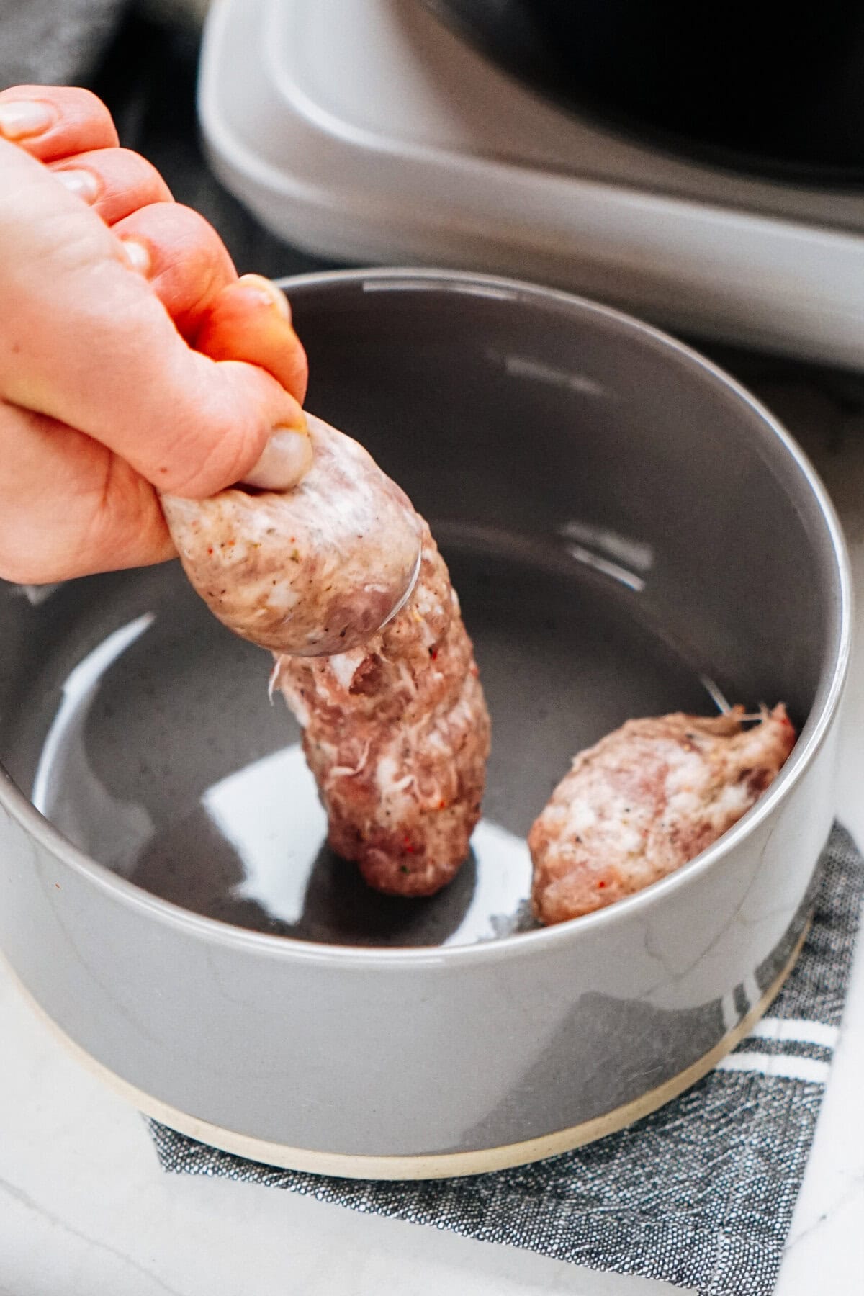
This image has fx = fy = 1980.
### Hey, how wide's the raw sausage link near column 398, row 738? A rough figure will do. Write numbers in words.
Four centimetres.

